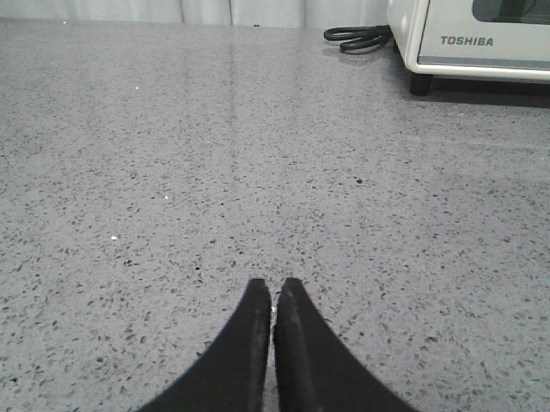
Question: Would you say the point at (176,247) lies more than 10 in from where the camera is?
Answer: no

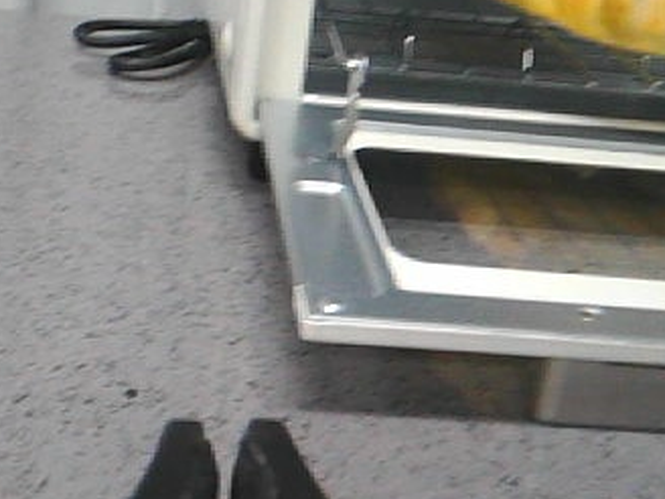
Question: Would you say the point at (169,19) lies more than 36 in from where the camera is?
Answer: no

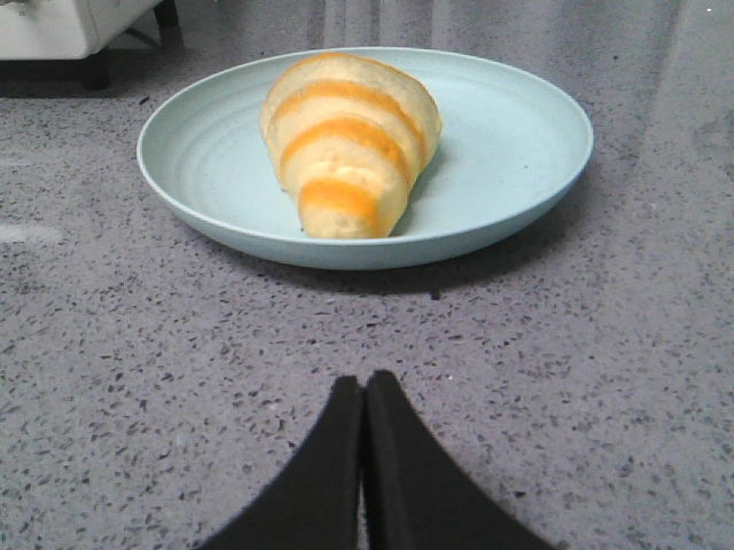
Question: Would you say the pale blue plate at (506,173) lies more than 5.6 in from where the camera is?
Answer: yes

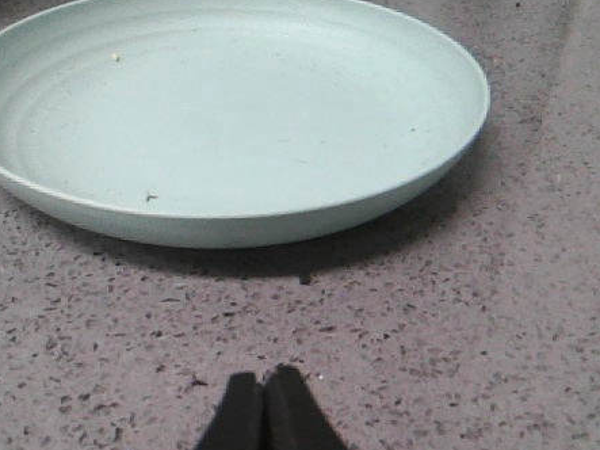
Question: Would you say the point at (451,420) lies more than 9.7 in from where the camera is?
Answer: no

